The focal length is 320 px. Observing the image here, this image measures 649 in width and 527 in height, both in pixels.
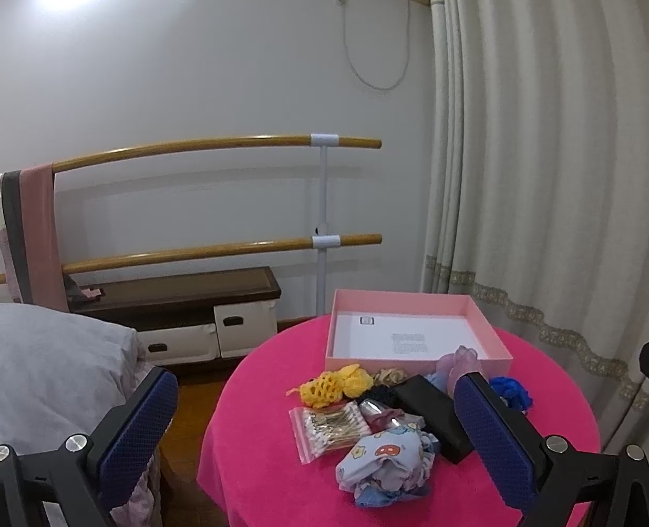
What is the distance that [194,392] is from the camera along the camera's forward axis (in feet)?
4.94

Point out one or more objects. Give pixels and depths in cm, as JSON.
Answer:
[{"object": "printed cloth", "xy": [383, 464], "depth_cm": 29.1}, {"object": "empty pink box", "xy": [412, 332], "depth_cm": 64.7}]

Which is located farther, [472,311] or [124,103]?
[124,103]

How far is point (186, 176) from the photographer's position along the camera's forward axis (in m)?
1.55

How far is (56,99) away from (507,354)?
2135mm

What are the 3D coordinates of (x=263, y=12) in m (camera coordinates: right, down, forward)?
(-0.314, -1.394, 1.400)

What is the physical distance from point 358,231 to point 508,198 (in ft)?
3.01

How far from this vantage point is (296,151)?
1.69 metres

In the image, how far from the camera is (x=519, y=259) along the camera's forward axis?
1.33 m

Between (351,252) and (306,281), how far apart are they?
33.1cm

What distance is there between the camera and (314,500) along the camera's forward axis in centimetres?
30.4

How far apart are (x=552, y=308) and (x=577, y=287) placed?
156 millimetres

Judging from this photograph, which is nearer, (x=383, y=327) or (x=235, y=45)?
(x=383, y=327)

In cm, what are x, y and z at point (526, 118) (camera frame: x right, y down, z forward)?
(92.6, -66.5, 118.5)

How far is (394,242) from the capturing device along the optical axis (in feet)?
6.90

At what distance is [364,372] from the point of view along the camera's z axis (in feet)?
1.57

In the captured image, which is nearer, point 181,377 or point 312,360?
point 312,360

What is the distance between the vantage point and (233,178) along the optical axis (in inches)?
64.44
